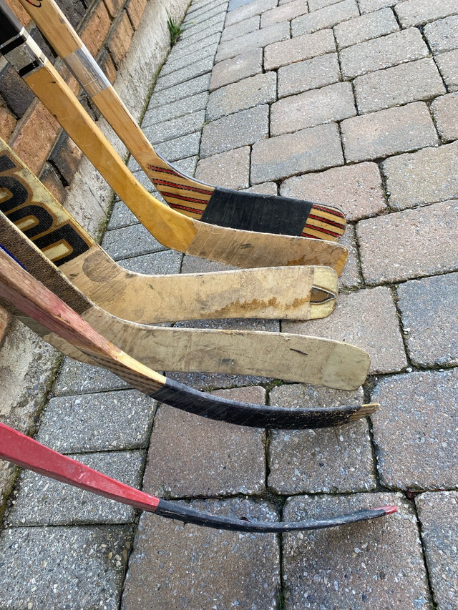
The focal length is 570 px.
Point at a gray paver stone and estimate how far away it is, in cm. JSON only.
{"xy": [354, 556], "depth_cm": 58.2}
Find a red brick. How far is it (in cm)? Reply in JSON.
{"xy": [38, 136], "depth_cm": 91.6}
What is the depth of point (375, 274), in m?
0.815
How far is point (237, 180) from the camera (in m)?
1.064
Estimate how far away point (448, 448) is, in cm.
62.6
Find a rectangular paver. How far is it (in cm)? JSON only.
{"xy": [362, 327], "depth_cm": 76.2}
